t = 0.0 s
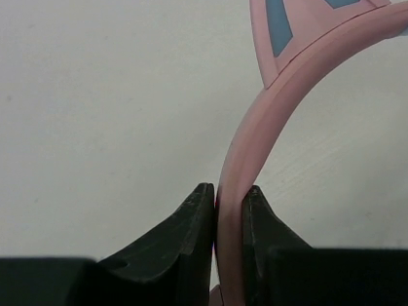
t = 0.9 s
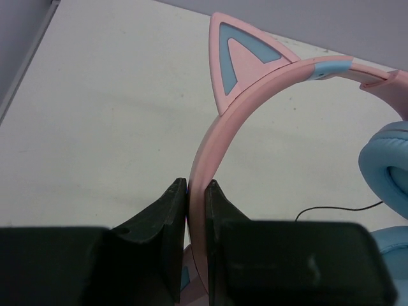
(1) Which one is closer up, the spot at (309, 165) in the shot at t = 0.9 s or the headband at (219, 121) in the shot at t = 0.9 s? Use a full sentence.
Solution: Comparing the spot at (309, 165) in the shot at t = 0.9 s with the headband at (219, 121) in the shot at t = 0.9 s, the nearer to the camera is the headband at (219, 121) in the shot at t = 0.9 s.
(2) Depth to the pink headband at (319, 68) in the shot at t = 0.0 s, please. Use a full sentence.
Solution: The pink headband at (319, 68) in the shot at t = 0.0 s is at a depth of 12.6 centimetres.
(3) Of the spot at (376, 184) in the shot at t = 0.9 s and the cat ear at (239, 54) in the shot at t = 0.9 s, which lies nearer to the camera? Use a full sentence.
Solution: Of the cat ear at (239, 54) in the shot at t = 0.9 s and the spot at (376, 184) in the shot at t = 0.9 s, the one nearer the lens is the cat ear at (239, 54) in the shot at t = 0.9 s.
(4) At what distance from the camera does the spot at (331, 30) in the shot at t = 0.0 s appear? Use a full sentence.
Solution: Measured from the camera, the spot at (331, 30) in the shot at t = 0.0 s is 12.6 centimetres away.
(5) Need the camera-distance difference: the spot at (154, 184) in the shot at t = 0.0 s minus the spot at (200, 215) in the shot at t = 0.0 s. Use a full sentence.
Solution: Along the depth axis, the spot at (154, 184) in the shot at t = 0.0 s lies beyond the spot at (200, 215) in the shot at t = 0.0 s by 29.5 centimetres.
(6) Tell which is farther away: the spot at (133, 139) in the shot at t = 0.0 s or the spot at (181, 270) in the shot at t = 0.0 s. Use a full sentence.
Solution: Of the spot at (133, 139) in the shot at t = 0.0 s and the spot at (181, 270) in the shot at t = 0.0 s, the more distant from the viewpoint is the spot at (133, 139) in the shot at t = 0.0 s.
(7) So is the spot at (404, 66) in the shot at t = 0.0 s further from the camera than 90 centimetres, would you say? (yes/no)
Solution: No
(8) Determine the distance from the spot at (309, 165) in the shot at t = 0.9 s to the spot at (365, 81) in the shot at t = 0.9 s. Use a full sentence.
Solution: The 3D distance between the spot at (309, 165) in the shot at t = 0.9 s and the spot at (365, 81) in the shot at t = 0.9 s comes to 40.3 centimetres.
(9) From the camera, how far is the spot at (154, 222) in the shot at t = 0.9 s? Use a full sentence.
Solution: The spot at (154, 222) in the shot at t = 0.9 s has a depth from the camera of 8.2 centimetres.
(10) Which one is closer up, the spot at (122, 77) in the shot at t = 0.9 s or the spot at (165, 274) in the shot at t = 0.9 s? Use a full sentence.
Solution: The spot at (122, 77) in the shot at t = 0.9 s and the spot at (165, 274) in the shot at t = 0.9 s differ in depth, and the closer of them is the spot at (165, 274) in the shot at t = 0.9 s.
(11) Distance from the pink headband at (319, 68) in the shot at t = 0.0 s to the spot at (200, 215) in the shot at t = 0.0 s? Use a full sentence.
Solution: The pink headband at (319, 68) in the shot at t = 0.0 s lies at a distance from the spot at (200, 215) in the shot at t = 0.0 s of about 6.3 centimetres.
